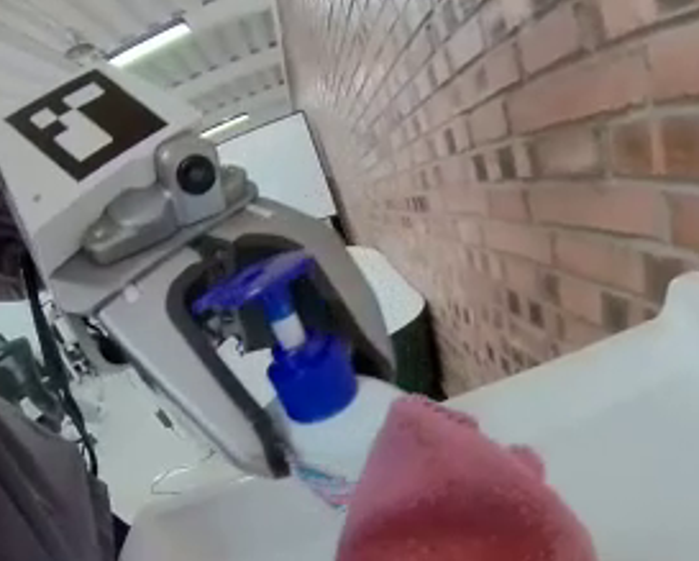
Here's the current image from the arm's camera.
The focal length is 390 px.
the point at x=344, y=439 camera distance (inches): 5
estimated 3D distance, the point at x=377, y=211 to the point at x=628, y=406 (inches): 63
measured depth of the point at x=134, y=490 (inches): 77
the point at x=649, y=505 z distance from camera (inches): 6
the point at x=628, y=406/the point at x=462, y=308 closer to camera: point at x=628, y=406
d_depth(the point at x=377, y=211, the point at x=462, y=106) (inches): 44
